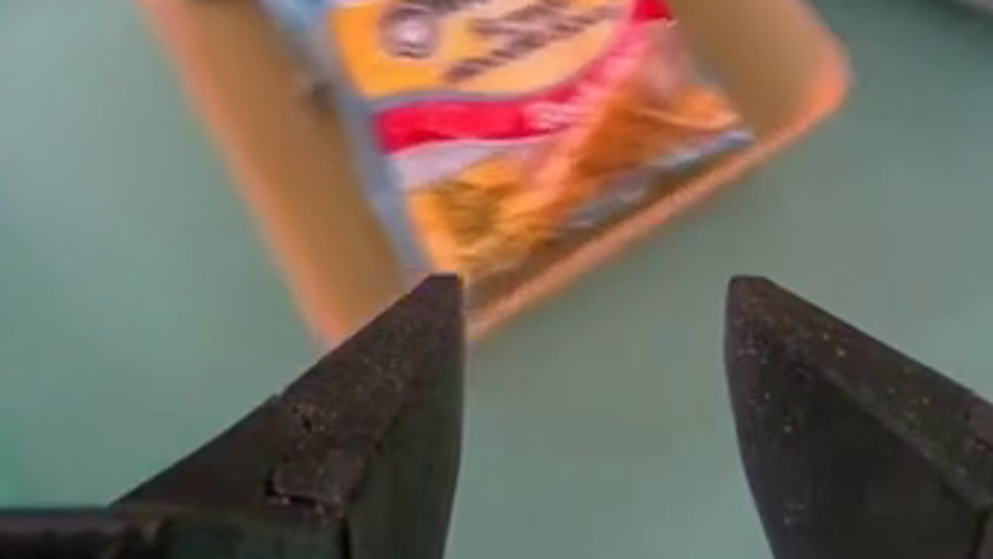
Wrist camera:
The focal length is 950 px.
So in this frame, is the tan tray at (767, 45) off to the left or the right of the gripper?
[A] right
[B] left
A
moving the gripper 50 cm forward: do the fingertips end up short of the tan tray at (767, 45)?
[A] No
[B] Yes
A
